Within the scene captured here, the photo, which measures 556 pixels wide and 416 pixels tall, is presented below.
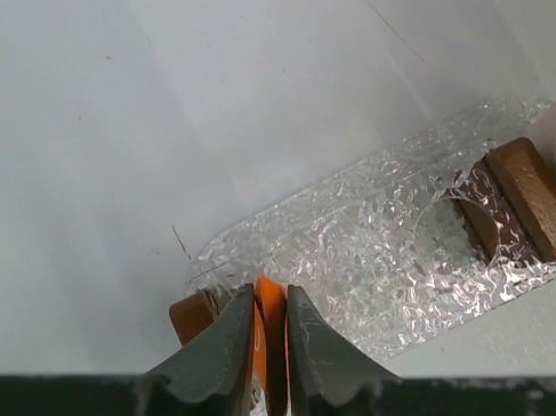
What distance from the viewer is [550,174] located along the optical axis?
206mm

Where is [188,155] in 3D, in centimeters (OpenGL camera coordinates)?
(-6.0, 3.5, -30.5)

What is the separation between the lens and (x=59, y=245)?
297 mm

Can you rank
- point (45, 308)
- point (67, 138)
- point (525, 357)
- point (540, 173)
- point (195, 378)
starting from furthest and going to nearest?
point (67, 138), point (45, 308), point (525, 357), point (540, 173), point (195, 378)

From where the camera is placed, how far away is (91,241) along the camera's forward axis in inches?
11.68

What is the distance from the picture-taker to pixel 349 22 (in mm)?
317

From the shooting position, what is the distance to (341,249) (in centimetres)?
28.2

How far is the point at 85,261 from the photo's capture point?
0.294 metres

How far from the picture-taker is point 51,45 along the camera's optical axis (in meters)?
0.327

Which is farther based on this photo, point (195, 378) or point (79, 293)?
point (79, 293)

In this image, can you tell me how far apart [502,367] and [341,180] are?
0.153 metres

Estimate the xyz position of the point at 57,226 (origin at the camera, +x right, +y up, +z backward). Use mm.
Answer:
(-149, -13, -300)

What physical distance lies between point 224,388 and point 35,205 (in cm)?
28.6

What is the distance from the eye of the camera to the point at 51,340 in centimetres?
28.5

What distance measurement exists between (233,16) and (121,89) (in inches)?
3.73

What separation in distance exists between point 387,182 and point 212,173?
0.379 ft

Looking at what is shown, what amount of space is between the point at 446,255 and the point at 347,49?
0.155 meters

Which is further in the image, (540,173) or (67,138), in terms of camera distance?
(67,138)

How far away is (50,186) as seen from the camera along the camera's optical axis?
306 mm

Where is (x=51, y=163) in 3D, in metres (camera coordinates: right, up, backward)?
(-0.157, 0.031, -0.309)

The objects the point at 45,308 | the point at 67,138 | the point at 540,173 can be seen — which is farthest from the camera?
the point at 67,138

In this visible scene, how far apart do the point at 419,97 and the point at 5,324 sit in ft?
1.035

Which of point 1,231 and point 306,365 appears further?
point 1,231
